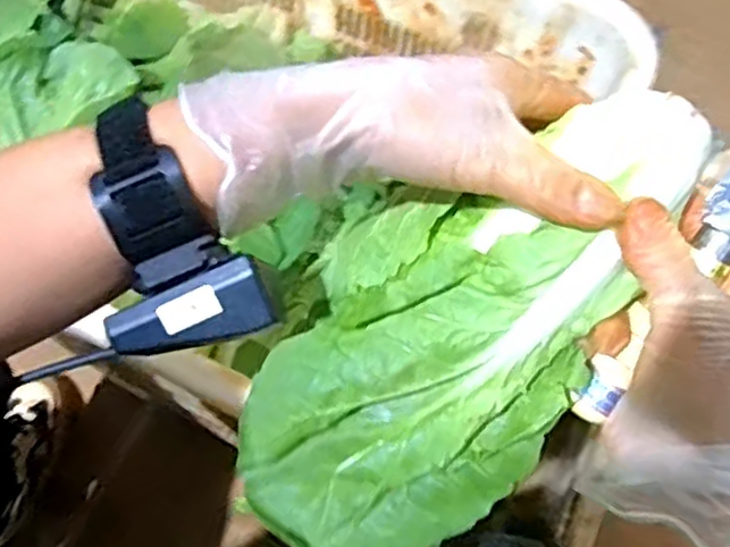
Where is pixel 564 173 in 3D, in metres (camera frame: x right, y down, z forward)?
(0.072, -0.036, 0.283)

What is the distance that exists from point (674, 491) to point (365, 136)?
175mm

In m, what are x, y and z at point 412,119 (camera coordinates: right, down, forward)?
(0.016, -0.056, 0.277)

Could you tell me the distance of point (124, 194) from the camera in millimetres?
275

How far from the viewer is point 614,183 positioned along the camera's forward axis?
0.984ft

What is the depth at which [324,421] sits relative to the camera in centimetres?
32.4

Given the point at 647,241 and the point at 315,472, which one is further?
the point at 315,472

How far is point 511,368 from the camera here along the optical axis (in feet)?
1.043

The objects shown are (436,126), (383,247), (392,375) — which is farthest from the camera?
(383,247)

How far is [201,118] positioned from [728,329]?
0.208m

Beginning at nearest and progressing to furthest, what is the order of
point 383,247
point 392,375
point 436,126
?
point 436,126 → point 392,375 → point 383,247

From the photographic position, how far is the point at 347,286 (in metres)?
0.350

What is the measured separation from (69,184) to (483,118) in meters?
0.156

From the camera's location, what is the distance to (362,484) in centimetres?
32.6

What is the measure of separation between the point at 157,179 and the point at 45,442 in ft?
1.939

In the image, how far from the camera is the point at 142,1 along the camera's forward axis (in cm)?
78.7

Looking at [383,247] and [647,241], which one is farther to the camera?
[383,247]

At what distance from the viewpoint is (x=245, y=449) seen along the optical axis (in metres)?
0.337

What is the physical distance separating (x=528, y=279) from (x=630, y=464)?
0.081m

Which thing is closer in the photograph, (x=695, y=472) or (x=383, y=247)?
(x=695, y=472)

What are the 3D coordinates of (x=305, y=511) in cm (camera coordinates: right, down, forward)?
(-2.7, 10.8, 33.6)

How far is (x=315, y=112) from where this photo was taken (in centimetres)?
27.6

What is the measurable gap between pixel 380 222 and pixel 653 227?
0.384ft
